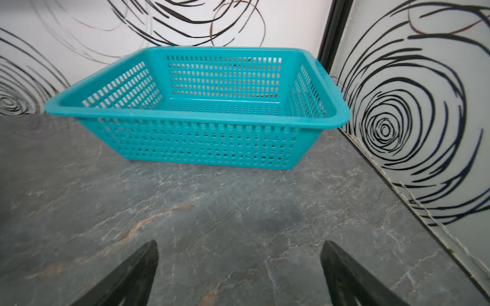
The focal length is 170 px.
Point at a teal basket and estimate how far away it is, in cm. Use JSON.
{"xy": [196, 121], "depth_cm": 17.9}
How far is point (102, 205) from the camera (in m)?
0.227
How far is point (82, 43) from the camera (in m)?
0.357
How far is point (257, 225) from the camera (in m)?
0.207
